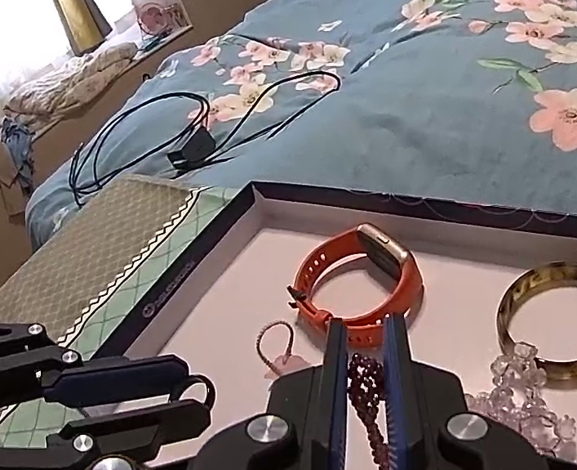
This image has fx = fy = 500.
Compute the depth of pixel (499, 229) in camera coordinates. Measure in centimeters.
24 cm.
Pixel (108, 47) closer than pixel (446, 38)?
No.
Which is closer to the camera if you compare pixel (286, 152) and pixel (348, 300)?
Pixel (348, 300).
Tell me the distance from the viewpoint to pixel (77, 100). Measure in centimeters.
201 cm.
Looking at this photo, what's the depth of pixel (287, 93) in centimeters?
80 cm.
